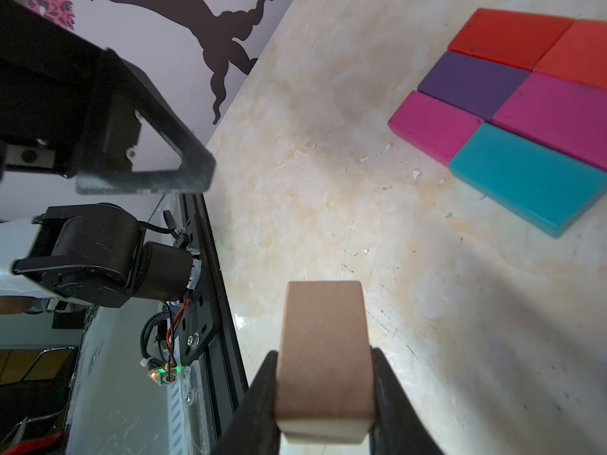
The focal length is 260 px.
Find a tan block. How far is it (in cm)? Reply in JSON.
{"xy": [326, 397], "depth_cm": 7.2}
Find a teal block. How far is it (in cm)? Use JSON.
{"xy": [546, 187], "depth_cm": 11.7}
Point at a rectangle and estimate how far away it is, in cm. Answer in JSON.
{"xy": [426, 122], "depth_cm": 16.9}
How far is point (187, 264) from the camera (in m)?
0.317
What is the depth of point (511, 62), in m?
0.145
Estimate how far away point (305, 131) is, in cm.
28.6
